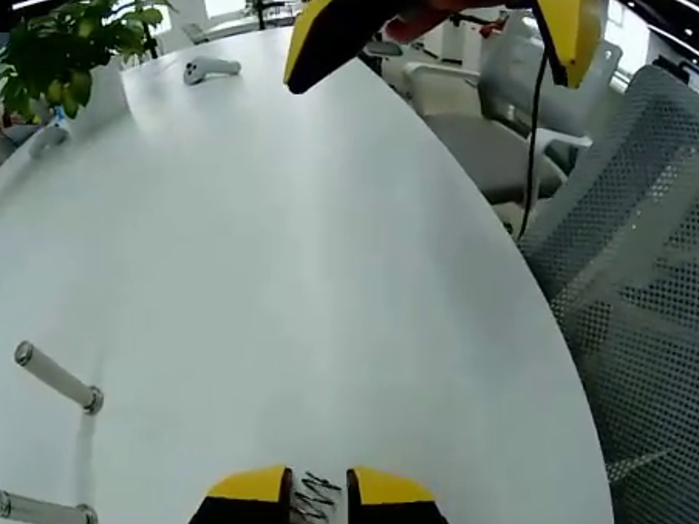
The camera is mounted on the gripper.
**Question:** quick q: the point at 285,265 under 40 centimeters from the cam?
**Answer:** yes

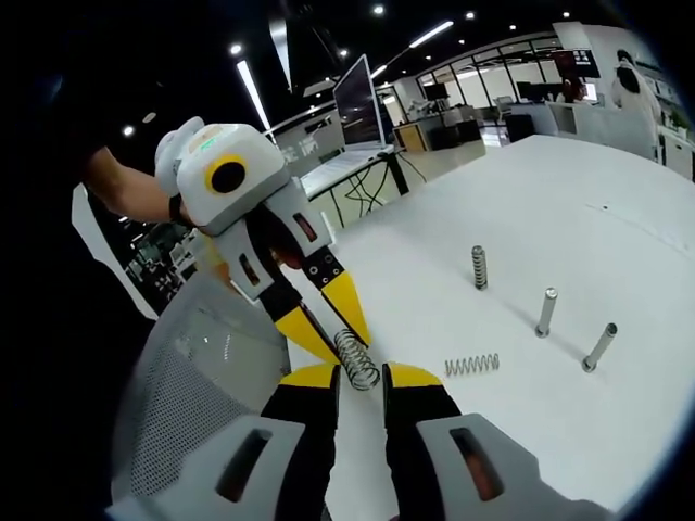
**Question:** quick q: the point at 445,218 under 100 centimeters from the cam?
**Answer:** yes

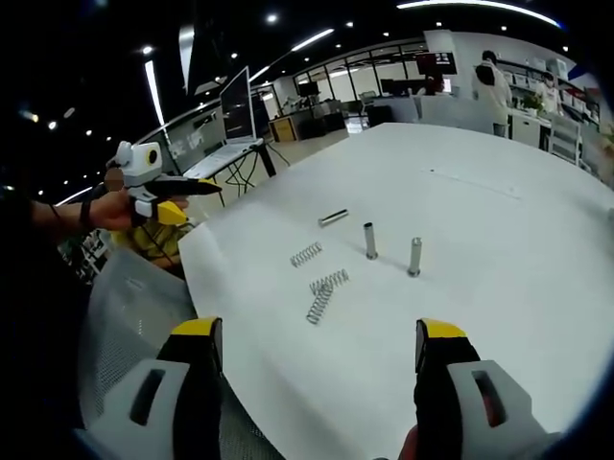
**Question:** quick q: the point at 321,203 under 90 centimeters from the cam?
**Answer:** yes

